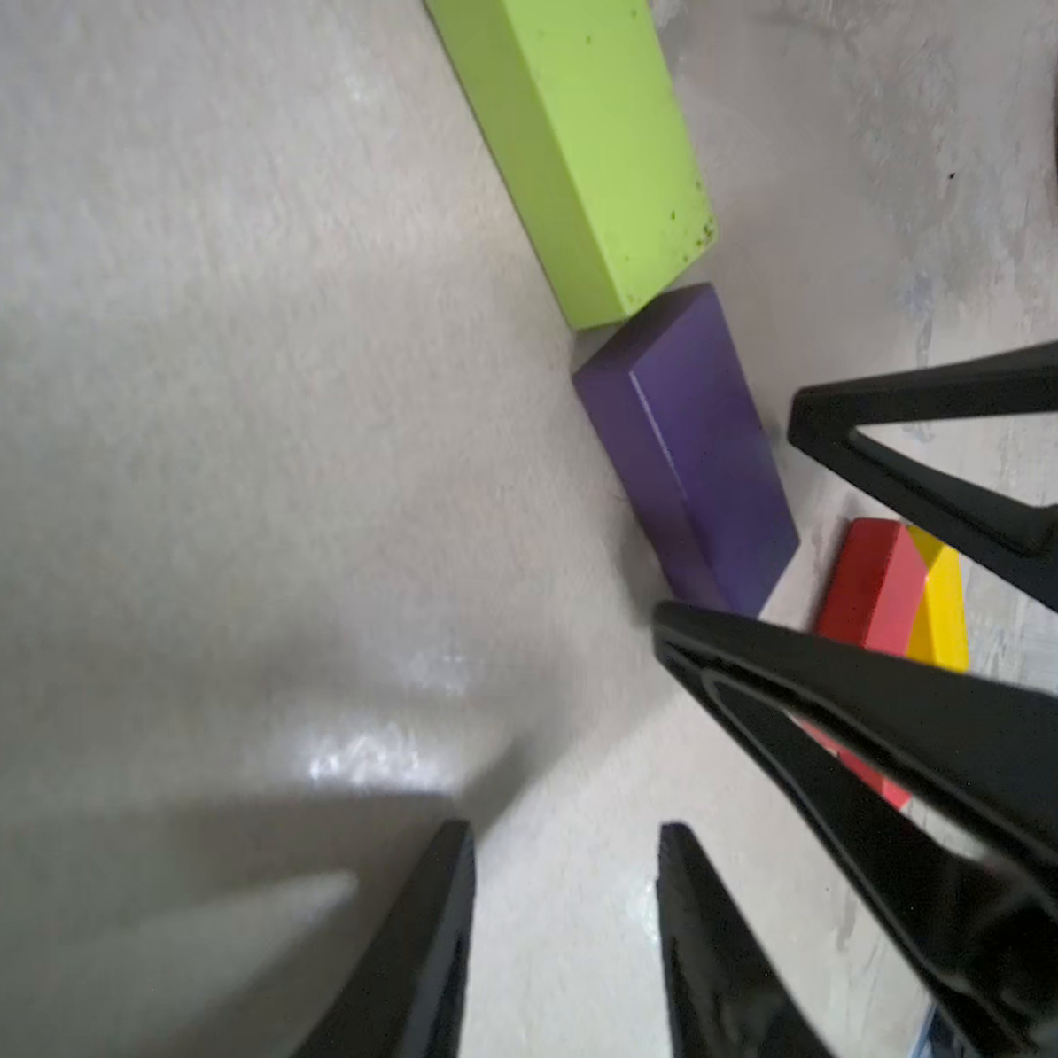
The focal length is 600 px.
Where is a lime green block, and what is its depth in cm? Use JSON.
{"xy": [562, 64], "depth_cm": 8.3}
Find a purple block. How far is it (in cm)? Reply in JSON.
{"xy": [663, 389], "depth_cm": 10.3}
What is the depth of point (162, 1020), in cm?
7.0
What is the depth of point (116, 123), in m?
0.06
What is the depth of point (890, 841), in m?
0.10
